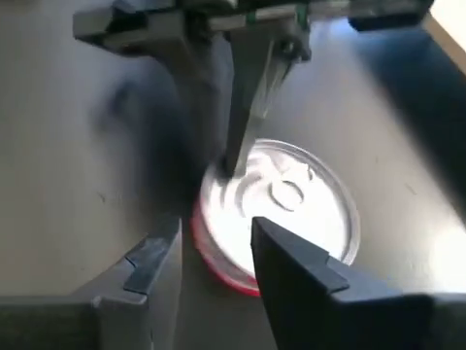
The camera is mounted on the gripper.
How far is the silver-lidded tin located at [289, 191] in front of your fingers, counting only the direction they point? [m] The silver-lidded tin located at [289, 191] is 0.072 meters ahead.
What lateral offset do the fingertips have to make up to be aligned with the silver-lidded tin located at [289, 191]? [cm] Approximately 4.5 centimeters right.
